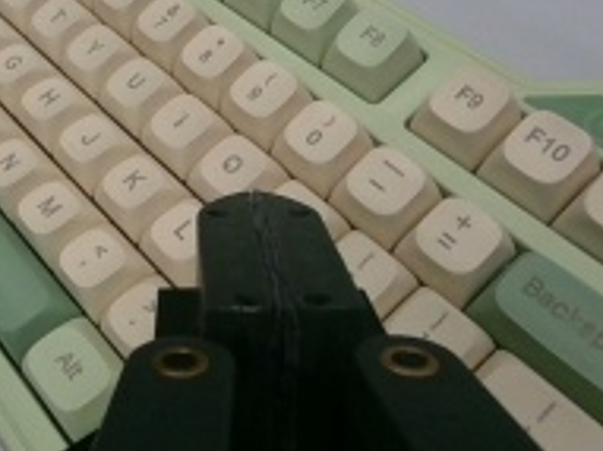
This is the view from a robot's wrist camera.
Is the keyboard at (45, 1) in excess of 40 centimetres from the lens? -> no
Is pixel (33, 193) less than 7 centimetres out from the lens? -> no
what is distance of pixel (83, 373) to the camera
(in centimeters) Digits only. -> 13.6
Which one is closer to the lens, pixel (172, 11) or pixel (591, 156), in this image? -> pixel (591, 156)
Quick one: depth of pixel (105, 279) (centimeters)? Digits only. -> 14.5
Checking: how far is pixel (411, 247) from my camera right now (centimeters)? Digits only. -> 14.5
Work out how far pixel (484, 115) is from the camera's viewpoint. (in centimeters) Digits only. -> 15.4
